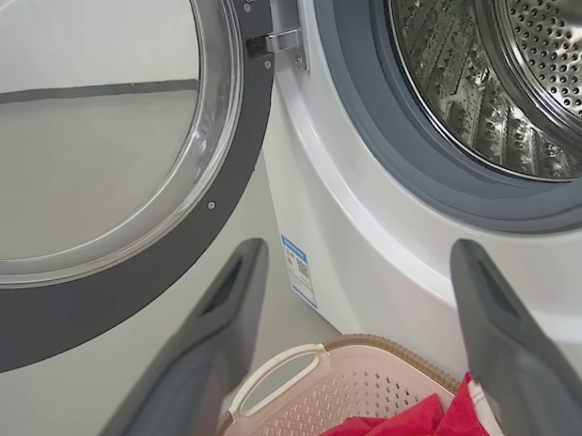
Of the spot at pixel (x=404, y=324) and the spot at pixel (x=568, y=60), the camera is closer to the spot at pixel (x=404, y=324).
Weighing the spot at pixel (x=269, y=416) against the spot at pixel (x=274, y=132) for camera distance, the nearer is the spot at pixel (x=269, y=416).
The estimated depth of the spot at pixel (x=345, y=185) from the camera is 47.1 cm.
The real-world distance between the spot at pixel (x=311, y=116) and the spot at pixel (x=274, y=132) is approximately 6.6 cm.
